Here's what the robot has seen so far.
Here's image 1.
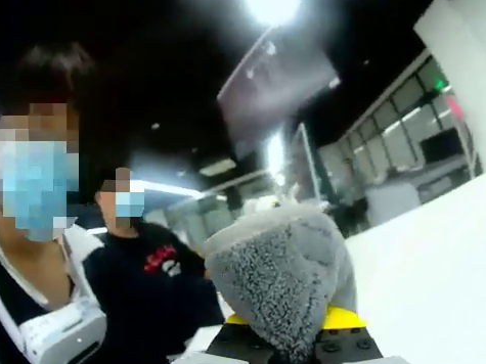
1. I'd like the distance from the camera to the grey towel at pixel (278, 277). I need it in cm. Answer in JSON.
{"estimate_cm": 7.6}
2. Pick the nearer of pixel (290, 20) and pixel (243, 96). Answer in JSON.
{"estimate": "pixel (290, 20)"}
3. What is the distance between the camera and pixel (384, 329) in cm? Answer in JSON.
{"estimate_cm": 15.6}
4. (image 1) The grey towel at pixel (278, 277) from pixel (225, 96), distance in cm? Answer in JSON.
{"estimate_cm": 98.7}
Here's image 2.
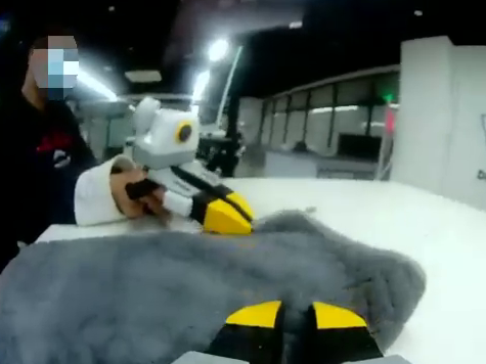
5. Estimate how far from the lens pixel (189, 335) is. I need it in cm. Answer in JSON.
{"estimate_cm": 9.1}
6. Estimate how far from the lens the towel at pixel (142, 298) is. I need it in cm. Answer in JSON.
{"estimate_cm": 11.2}
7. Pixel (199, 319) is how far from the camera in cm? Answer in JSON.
{"estimate_cm": 10.0}
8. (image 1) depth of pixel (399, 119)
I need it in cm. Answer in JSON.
{"estimate_cm": 324.2}
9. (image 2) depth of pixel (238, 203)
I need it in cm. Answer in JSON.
{"estimate_cm": 24.3}
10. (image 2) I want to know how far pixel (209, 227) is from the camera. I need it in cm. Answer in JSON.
{"estimate_cm": 21.7}
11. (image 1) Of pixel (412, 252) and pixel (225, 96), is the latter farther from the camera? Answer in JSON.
{"estimate": true}
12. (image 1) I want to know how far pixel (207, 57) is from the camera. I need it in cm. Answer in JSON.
{"estimate_cm": 197.6}
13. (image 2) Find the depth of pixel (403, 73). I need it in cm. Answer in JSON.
{"estimate_cm": 185.7}
